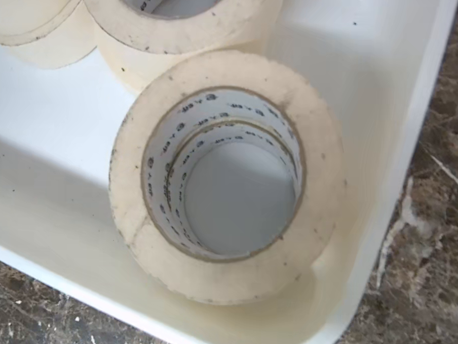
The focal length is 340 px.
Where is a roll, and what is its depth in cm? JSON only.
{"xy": [230, 97], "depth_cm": 17.6}
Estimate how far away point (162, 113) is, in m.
0.174
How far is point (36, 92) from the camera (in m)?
0.280
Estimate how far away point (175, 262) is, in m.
0.164
